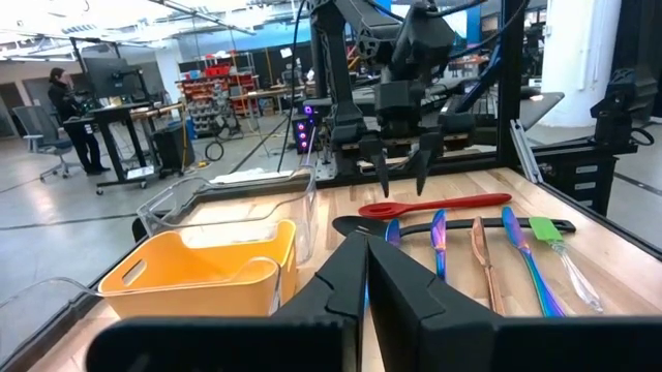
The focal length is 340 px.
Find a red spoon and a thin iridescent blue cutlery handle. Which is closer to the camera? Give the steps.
Red spoon: pixel (383, 211), depth ≈ 59.3 cm
Thin iridescent blue cutlery handle: pixel (543, 292), depth ≈ 35.9 cm
Comparison: 35.9 < 59.3
Closer to the camera: thin iridescent blue cutlery handle
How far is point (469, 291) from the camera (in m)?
0.39
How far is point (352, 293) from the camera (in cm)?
6.7
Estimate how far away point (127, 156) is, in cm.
385.8
